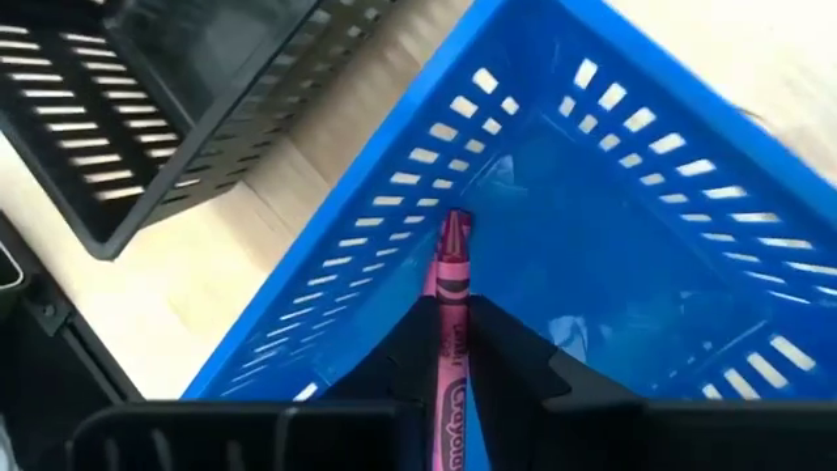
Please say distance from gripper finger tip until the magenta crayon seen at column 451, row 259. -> About 1.6 cm from the magenta crayon seen at column 451, row 259.
